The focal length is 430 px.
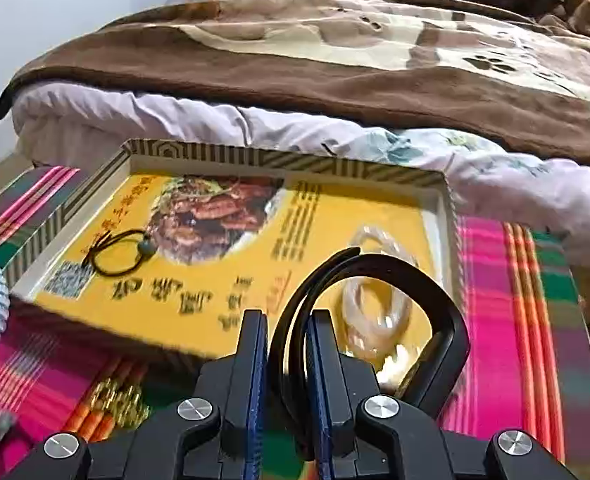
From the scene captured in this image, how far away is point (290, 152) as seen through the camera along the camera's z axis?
40.8cm

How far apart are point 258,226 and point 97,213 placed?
6.27 inches

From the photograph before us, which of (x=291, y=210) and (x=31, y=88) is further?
(x=31, y=88)

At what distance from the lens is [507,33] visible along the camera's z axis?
127.4 cm

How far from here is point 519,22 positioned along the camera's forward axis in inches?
60.22

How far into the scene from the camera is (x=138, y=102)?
688 mm

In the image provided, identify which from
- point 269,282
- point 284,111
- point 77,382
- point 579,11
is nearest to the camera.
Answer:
point 77,382

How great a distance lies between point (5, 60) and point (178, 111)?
108.9 cm

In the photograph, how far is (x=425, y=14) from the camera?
4.591 feet

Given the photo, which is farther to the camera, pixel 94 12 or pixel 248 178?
pixel 94 12

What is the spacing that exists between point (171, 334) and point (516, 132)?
65.4 centimetres

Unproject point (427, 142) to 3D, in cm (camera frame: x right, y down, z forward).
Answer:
(19.6, -14.2, 60.5)

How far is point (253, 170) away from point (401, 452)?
0.378m

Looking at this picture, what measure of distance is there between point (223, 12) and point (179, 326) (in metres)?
1.005

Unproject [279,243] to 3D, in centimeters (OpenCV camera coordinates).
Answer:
(-1.3, 0.3, 35.2)

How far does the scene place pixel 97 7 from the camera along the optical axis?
156.1 centimetres

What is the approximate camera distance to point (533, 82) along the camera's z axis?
2.874 ft

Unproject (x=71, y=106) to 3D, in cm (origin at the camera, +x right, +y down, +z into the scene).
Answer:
(-41.2, -24.3, 69.7)

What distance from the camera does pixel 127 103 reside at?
27.12 inches

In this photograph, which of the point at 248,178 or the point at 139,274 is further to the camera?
the point at 248,178

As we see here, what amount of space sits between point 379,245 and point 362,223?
0.072 meters

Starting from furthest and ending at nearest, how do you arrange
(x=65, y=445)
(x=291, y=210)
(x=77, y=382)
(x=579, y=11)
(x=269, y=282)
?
(x=579, y=11)
(x=291, y=210)
(x=269, y=282)
(x=77, y=382)
(x=65, y=445)

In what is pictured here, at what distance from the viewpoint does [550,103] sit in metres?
0.771
